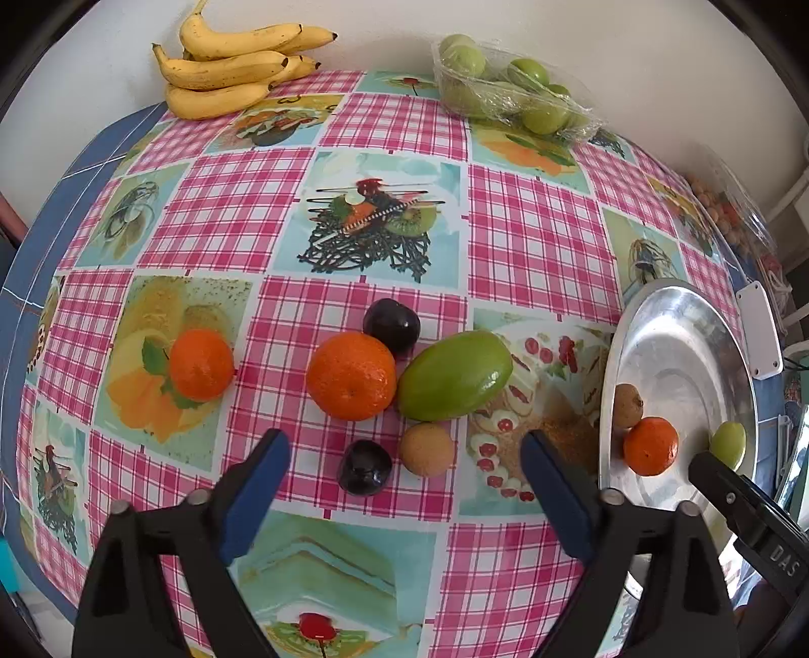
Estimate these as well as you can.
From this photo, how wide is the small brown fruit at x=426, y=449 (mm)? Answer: 26 millimeters
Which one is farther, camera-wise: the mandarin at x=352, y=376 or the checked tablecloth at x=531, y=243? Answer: the checked tablecloth
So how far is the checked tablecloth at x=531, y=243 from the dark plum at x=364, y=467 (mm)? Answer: 177 millimeters
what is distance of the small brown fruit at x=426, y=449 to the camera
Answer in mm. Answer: 131 millimeters
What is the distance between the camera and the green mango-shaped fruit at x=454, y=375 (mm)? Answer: 131 millimeters
